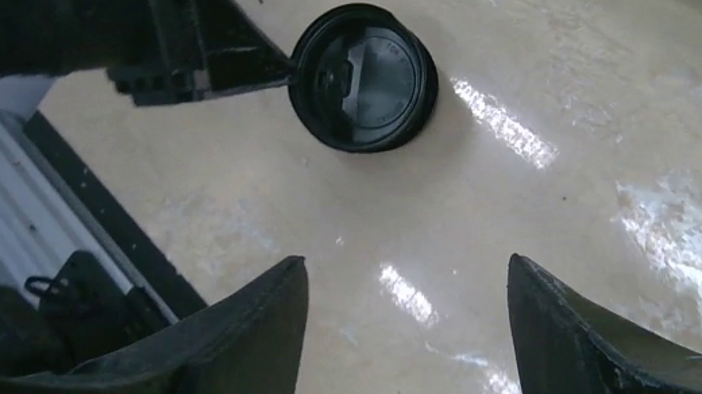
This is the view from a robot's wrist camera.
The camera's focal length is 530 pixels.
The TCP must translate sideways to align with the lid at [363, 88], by 3.1 centimeters left.
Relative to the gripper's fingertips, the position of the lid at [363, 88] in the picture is higher.
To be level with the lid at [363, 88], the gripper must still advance 20.9 centimeters.
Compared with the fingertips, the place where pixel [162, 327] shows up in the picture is lower.
